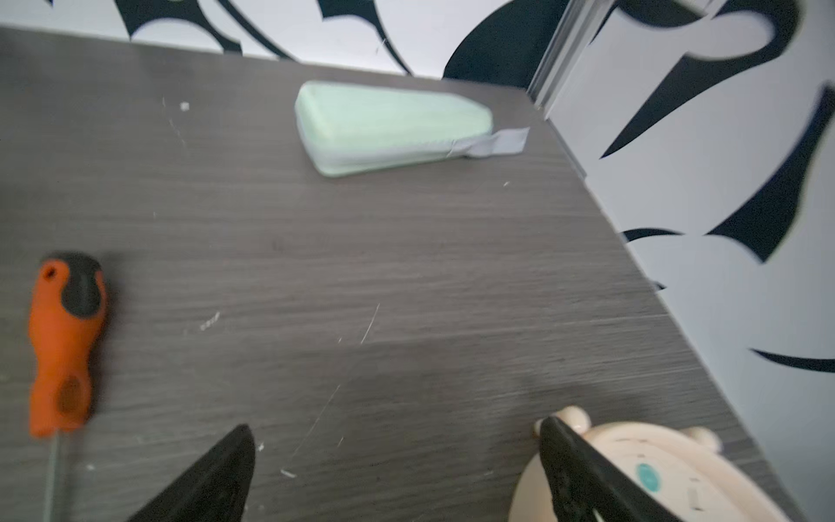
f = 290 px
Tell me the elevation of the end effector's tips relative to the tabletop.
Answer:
6.8 cm.
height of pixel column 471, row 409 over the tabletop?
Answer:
0.0 cm.
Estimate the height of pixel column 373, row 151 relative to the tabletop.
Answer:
2.9 cm.
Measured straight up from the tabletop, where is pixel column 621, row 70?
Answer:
6.6 cm.
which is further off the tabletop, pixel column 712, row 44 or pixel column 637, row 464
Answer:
Pixel column 712, row 44.
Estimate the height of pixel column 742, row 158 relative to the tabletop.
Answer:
7.5 cm.
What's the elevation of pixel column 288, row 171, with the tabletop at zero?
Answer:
0.0 cm.
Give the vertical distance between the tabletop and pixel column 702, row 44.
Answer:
11.4 cm.
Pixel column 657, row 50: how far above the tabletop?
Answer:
9.5 cm.
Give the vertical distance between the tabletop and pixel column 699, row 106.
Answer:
8.3 cm.
